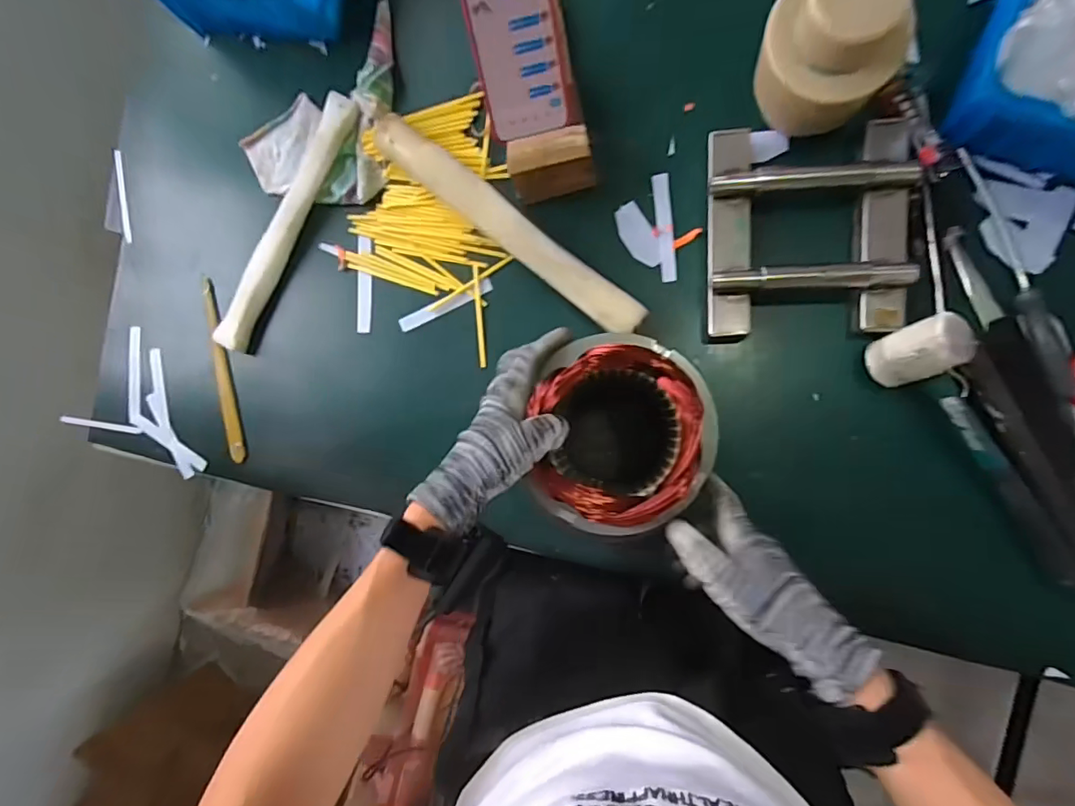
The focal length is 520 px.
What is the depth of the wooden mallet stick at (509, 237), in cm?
54.3
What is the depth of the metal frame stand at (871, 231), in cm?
50.1
